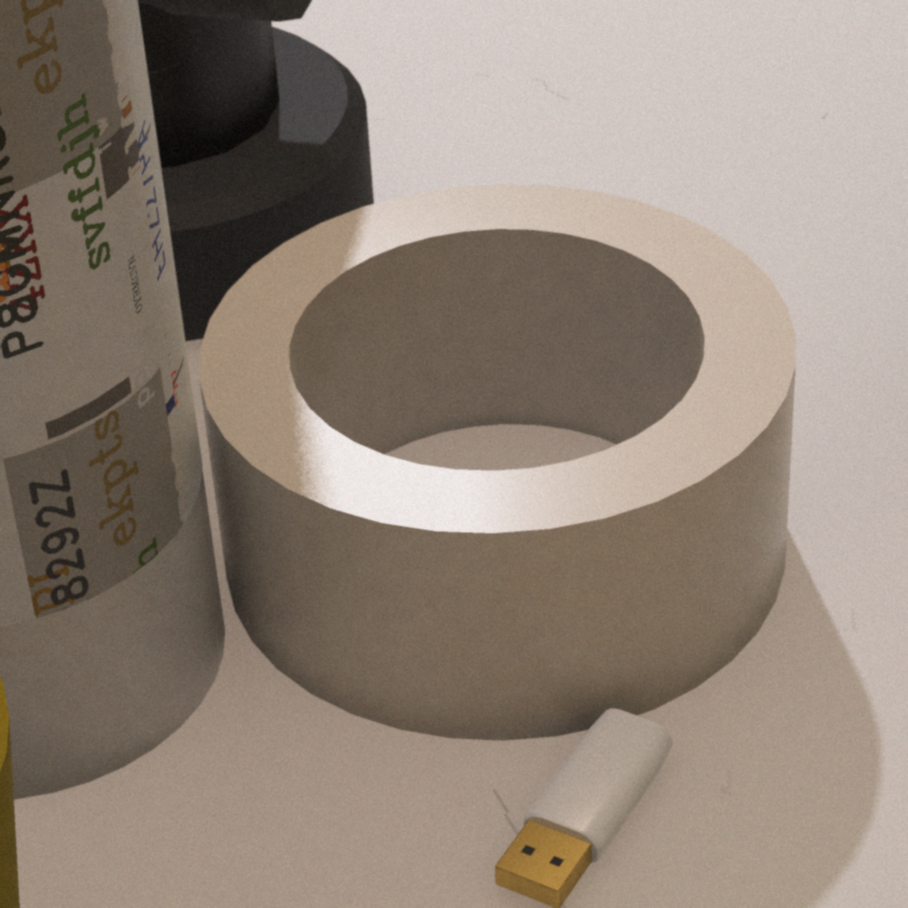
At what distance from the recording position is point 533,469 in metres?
0.408

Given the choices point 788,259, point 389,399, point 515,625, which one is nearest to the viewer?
point 515,625

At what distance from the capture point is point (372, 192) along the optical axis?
0.555m

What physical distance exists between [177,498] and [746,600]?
10.5cm

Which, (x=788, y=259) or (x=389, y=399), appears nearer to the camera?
(x=389, y=399)

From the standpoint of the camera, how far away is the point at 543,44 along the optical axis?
2.053 ft

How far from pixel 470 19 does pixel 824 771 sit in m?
0.287

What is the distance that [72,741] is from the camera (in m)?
0.415

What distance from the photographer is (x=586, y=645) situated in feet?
1.358

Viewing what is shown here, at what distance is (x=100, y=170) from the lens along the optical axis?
0.362 meters

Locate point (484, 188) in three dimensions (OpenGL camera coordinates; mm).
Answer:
(6, 53, -480)

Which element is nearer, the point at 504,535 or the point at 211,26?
the point at 504,535

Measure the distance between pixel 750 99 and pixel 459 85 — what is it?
0.074 m

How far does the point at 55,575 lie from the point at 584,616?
3.52 inches

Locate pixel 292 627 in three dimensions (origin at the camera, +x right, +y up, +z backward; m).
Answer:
(-0.029, -0.031, -0.430)

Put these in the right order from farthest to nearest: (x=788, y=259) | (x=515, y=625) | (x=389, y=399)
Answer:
(x=788, y=259), (x=389, y=399), (x=515, y=625)

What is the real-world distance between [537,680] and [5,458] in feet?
0.333

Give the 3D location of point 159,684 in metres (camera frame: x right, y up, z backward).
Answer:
(-0.052, -0.040, -0.422)

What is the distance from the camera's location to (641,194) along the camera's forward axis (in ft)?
1.857

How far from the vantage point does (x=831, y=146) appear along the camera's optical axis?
22.80 inches

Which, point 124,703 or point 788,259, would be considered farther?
point 788,259

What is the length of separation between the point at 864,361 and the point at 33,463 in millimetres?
203

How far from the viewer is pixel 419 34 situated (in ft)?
2.078
